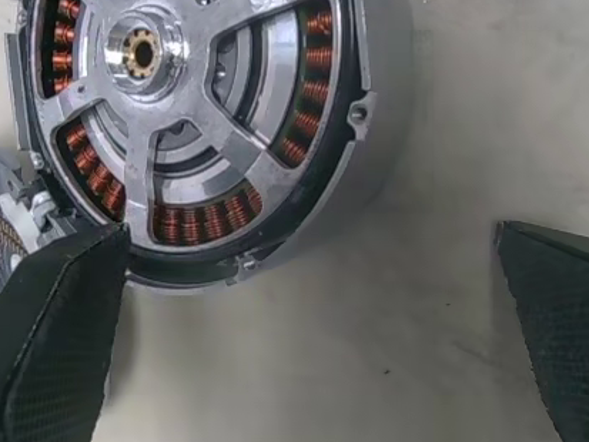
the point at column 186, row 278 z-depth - 10.6 cm.
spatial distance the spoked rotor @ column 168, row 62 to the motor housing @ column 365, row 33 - 3.7 cm.
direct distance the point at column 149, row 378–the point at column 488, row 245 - 9.6 cm.
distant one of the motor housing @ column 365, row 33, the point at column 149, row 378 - The point at column 149, row 378.
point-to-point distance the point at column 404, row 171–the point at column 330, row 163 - 2.4 cm.
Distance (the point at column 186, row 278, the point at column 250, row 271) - 1.4 cm.
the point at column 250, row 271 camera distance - 10.0 cm.
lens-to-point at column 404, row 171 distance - 10.9 cm.
